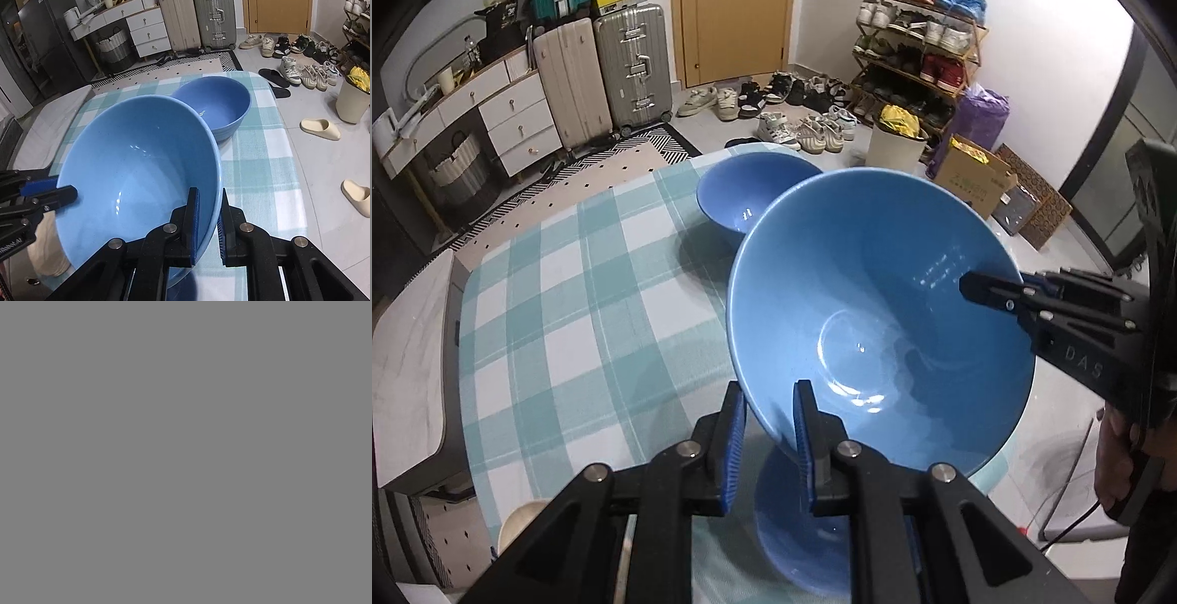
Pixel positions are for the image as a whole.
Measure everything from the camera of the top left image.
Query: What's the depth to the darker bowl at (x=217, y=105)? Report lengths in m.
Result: It's about 0.412 metres away.
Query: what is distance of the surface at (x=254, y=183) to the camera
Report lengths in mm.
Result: That's 312 millimetres.
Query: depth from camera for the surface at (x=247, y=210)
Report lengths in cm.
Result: It's 28.7 centimetres away.
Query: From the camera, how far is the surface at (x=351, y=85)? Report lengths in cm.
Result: Depth: 61.9 centimetres.
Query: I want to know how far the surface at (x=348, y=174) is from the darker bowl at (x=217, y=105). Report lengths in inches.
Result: Looks like 32.6 inches.
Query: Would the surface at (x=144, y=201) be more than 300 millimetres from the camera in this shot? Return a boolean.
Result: False
